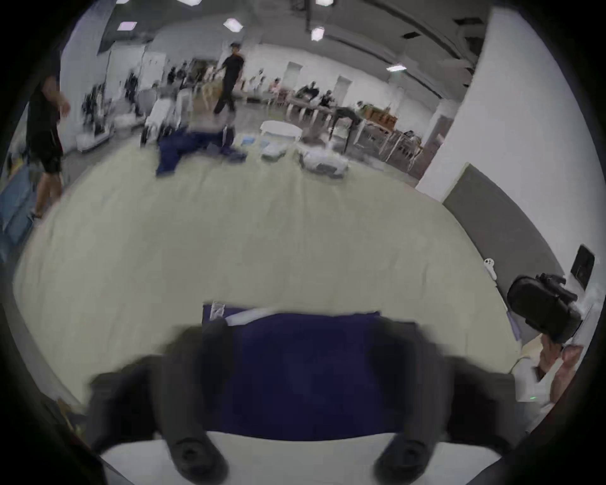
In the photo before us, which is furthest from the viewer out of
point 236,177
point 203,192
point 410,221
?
point 410,221

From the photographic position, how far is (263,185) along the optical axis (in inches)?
18.70

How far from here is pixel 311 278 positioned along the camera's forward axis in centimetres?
31.9

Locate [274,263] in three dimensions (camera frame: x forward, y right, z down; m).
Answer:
(0.318, -0.052, 0.036)

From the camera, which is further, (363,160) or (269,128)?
(363,160)

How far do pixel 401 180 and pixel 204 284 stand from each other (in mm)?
3411

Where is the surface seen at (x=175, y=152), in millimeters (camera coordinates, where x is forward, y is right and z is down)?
(445, -422, -300)

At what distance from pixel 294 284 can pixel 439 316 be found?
367 mm

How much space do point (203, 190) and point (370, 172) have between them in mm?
808

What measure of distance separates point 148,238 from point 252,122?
3.70 meters

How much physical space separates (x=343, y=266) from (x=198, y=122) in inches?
144.60

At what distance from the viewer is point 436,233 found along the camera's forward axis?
0.63 meters

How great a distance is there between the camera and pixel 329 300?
0.975 feet

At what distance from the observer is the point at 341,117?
7.828 ft

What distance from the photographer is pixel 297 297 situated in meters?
0.29

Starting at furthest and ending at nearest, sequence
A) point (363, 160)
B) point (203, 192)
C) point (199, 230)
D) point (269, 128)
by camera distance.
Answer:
point (363, 160), point (269, 128), point (203, 192), point (199, 230)

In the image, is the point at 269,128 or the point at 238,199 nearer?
the point at 238,199

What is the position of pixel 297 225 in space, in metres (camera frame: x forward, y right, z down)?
(0.401, -0.014, -0.039)

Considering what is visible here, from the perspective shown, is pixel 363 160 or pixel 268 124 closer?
pixel 268 124

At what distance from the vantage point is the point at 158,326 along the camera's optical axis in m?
0.18

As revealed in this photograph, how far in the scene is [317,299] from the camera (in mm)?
293

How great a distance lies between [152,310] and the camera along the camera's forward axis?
0.633 ft

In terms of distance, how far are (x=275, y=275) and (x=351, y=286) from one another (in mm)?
146
